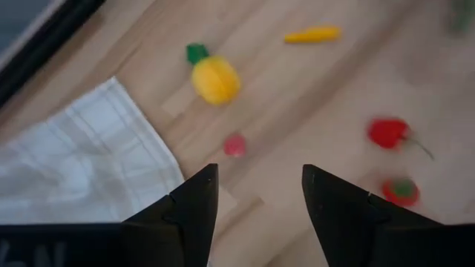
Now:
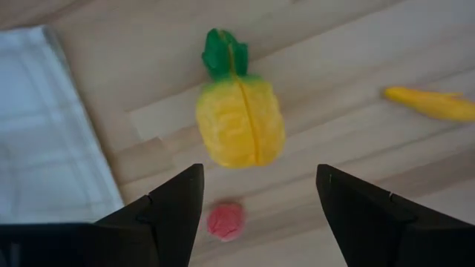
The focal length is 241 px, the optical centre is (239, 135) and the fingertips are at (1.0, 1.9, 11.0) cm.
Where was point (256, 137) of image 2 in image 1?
[224, 84]
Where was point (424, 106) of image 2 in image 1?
[310, 38]
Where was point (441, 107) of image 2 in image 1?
[318, 35]
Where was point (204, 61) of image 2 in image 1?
[188, 59]
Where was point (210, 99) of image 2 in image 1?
[196, 72]
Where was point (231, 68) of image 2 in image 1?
[199, 56]
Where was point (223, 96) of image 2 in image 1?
[200, 68]
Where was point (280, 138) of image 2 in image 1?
[235, 78]
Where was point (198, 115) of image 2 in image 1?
[194, 84]
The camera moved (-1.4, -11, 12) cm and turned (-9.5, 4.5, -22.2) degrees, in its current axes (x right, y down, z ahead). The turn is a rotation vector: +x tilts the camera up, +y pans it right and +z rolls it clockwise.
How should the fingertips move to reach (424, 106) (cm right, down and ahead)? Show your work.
Same point in image 1: (310, 38)
Lens distortion: small
Corrected for the turn = (310, 38) rotated by (9.5, -4.5, 22.2) degrees = (335, 26)
Disparity in x = 335 - 424 = -89 px
Pixels from centre = 335 - 239 = 96 px
Depth = (focal length * move right - pixels from centre * move ahead) / disparity = (241 * (-1.4) - 96 * 12) / (-89) = (-337.4 - 1152) / (-89) = -1489.4 / (-89) = 16.7 cm
Right of the camera: about 13.0 cm
Down from the camera: about -2.1 cm
Offset = (right, down, depth) - fingertips = (13.0, -2.1, 16.7) - (1.0, 1.9, 11.0) = (12.0, -4.0, 5.7) cm
Between the fingers? no
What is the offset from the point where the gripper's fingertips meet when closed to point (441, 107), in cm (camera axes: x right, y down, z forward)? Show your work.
Same point in image 1: (318, 35)
Lens distortion: small
Corrected for the turn = (318, 35) rotated by (9.5, -4.5, 22.2) degrees = (344, 26)
Disparity in x = 344 - 441 = -97 px
Pixels from centre = 344 - 239 = 105 px
Depth = (focal length * move right - pixels from centre * move ahead) / disparity = (241 * (-1.4) - 105 * 12) / (-97) = (-337.4 - 1260) / (-97) = -1597.4 / (-97) = 16.5 cm
Right of the camera: about 14.1 cm
Down from the camera: about -2.0 cm
Offset = (right, down, depth) - fingertips = (14.1, -2.0, 16.5) - (1.0, 1.9, 11.0) = (13.1, -3.9, 5.5) cm
Between the fingers? no
